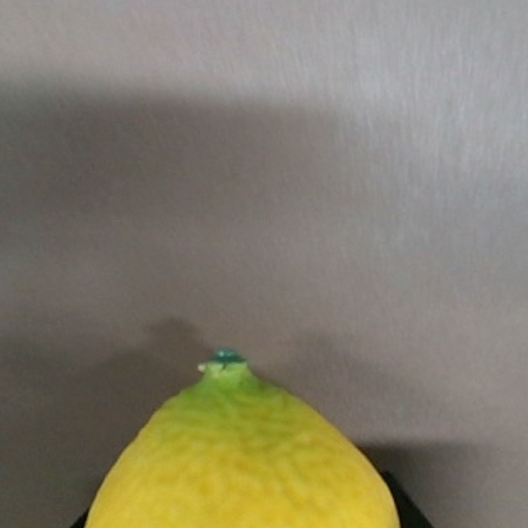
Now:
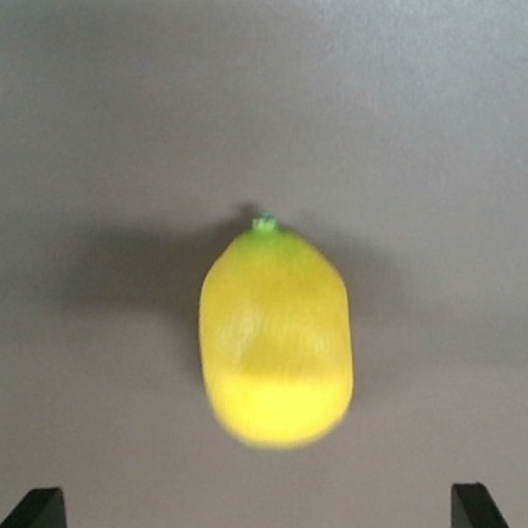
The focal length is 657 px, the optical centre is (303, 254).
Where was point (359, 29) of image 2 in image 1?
[436, 44]
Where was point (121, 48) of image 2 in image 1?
[7, 74]
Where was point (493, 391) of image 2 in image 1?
out of view
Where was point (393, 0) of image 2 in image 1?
out of view
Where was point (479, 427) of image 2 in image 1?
out of view
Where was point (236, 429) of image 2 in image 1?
out of view
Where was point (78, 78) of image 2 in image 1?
out of view
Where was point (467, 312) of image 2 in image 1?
out of view
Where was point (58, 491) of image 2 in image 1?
on the gripper
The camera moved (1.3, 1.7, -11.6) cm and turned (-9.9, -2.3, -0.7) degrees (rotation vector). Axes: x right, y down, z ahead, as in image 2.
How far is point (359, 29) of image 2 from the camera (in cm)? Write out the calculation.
Match in image 1: (436, 44)
Lens distortion: small
Corrected for the turn = (436, 44) rotated by (9.9, 2.3, 0.7) degrees = (478, -91)
Parallax in y = -91 - 29 = -120 px
Pixels from centre = -91 - 254 = -345 px
Depth = (focal length × move down - pixels from centre × move ahead) / parallax = (657 × 1.7 - (-345) × (-11.6)) / (-120) = (1116.9 - 4002) / (-120) = -2885.1 / (-120) = 24.0 cm
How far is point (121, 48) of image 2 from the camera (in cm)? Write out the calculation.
Match in image 1: (7, 74)
Lens distortion: small
Corrected for the turn = (7, 74) rotated by (9.9, 2.3, 0.7) degrees = (23, -55)
Parallax in y = -55 - 48 = -103 px
Pixels from centre = -55 - 254 = -309 px
Depth = (focal length × move down - pixels from centre × move ahead) / parallax = (657 × 1.7 - (-309) × (-11.6)) / (-103) = (1116.9 - 3584.4) / (-103) = -2467.5 / (-103) = 24.0 cm
